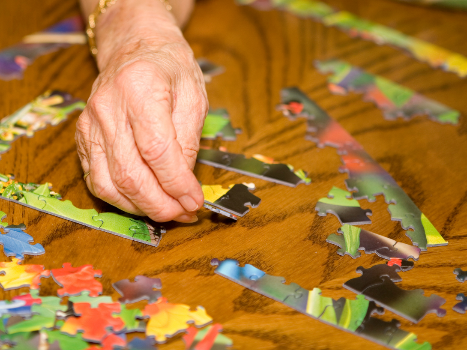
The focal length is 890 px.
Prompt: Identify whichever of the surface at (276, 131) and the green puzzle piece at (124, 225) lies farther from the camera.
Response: The surface at (276, 131)

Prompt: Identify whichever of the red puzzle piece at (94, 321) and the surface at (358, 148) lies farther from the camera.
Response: The surface at (358, 148)

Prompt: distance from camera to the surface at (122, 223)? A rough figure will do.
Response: Approximately 21 inches

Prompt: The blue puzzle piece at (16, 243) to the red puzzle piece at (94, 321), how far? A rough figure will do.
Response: Approximately 3 inches

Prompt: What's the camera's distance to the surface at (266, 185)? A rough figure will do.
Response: Approximately 23 inches

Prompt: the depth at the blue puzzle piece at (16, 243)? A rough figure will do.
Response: Approximately 20 inches

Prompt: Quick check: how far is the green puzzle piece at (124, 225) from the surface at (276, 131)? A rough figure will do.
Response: Approximately 6 inches

